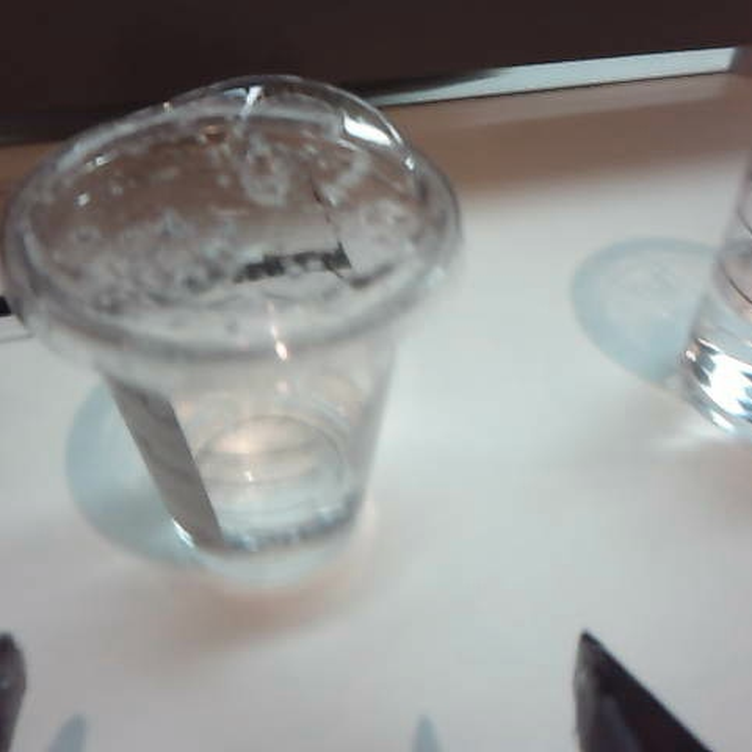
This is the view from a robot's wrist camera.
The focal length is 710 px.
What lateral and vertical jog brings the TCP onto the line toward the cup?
Left 1.7 cm; up 2.3 cm
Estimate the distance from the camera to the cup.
Around 13.9 cm
